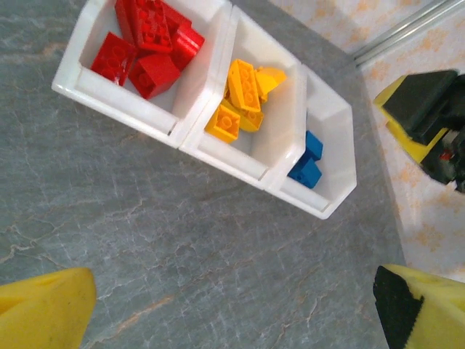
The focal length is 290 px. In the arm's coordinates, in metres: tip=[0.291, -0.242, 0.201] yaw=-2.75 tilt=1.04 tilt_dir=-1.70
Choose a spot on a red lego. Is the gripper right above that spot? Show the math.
Red lego: at (117, 54)
Where the gripper would land: (85, 287)
Gap right in the image ≈ -0.015 m (as if seen from straight overhead; perspective puts the point's pixel right of the landing spot)
Gap up in the image ≈ 0.216 m
Image right, in the arm's axes = (cos(yaw), sin(yaw)) = (cos(-2.75), sin(-2.75)) = (-0.924, -0.382)
Image up, in the arm's axes = (-sin(yaw), cos(yaw)) = (0.382, -0.924)
Move = gap right × image right + gap up × image up = -0.015 × (-0.924, -0.382) + 0.216 × (0.382, -0.924) = (0.096, -0.194) m
Target = tip + move = (0.291, -0.242) + (0.096, -0.194) = (0.387, -0.436) m
Length of the move = √(0.096² + (-0.194)²) = 0.216 m
Lined up (within 0.02 m)? 0.216 ≥ 0.02, so no
